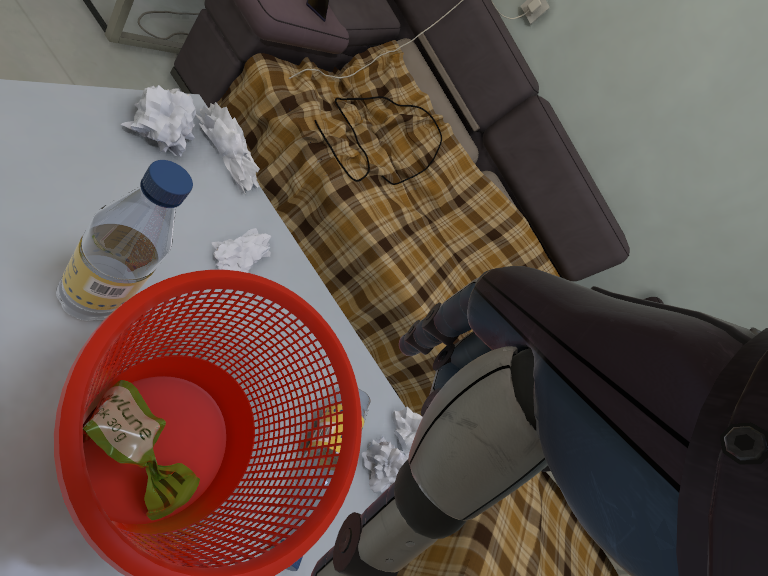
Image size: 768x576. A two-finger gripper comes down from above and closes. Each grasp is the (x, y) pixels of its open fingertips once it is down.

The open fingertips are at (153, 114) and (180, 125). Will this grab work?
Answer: No

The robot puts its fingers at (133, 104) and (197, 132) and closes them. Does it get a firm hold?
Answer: Yes

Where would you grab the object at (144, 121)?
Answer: [[132, 101], [198, 133]]

